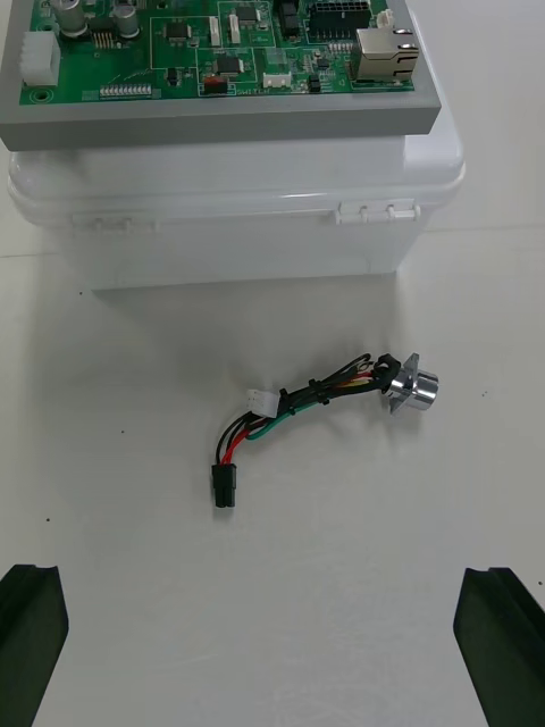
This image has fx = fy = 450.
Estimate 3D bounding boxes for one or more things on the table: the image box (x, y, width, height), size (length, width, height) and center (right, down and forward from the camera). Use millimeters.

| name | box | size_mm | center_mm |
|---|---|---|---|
| wire harness with connector | [212, 353, 226, 155] | [153, 53, 42] | [28, 33, 285] |

